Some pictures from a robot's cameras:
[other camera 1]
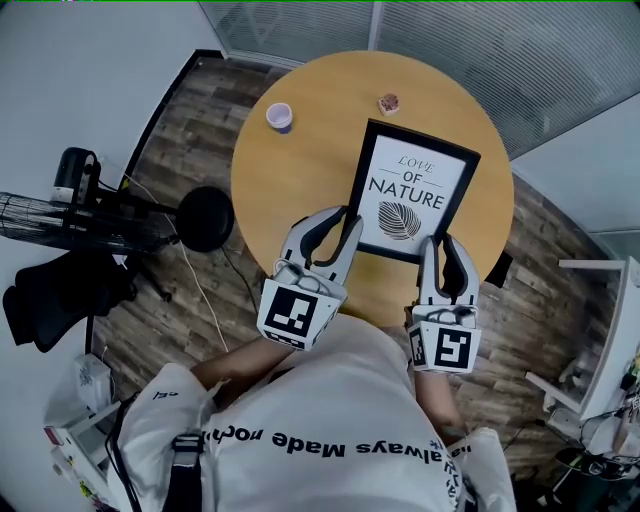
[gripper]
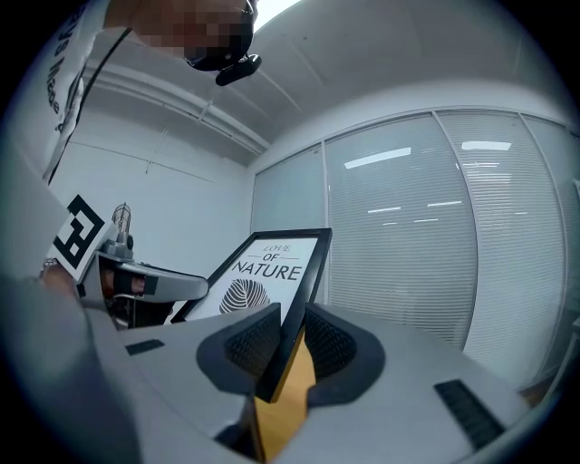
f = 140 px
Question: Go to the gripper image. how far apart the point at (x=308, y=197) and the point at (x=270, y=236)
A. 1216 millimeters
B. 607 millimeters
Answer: A. 1216 millimeters

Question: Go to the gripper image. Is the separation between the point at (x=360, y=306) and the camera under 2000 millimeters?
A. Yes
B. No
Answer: A. Yes

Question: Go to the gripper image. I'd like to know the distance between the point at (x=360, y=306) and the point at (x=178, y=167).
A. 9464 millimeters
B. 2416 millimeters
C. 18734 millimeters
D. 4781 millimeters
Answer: B. 2416 millimeters

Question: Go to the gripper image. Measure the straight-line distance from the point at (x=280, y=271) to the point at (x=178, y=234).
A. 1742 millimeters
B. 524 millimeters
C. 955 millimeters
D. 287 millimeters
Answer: A. 1742 millimeters

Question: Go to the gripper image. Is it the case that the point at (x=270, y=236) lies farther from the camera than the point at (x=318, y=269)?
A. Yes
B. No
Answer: A. Yes

